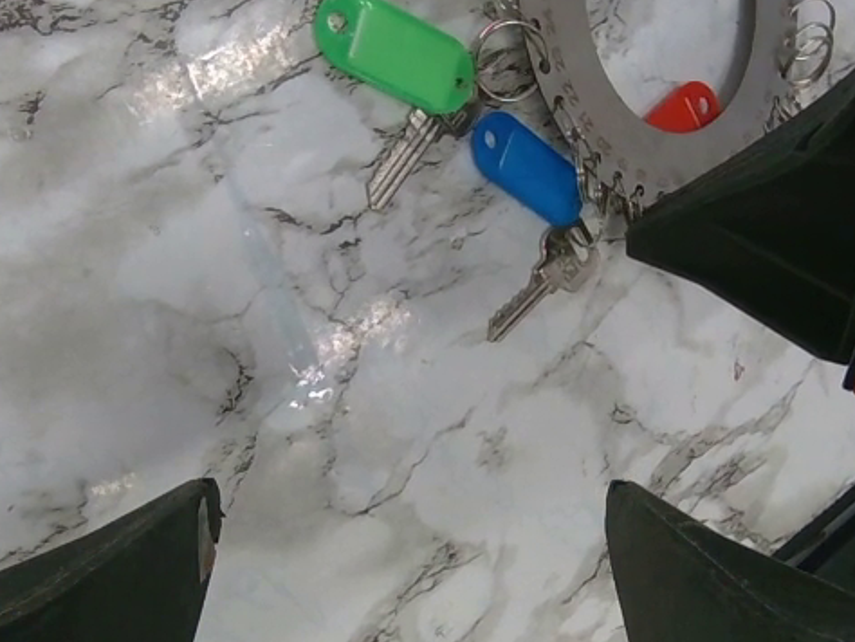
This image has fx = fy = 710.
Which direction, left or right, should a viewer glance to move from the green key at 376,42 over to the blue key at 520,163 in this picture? right
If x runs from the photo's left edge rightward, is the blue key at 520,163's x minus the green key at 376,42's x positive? yes
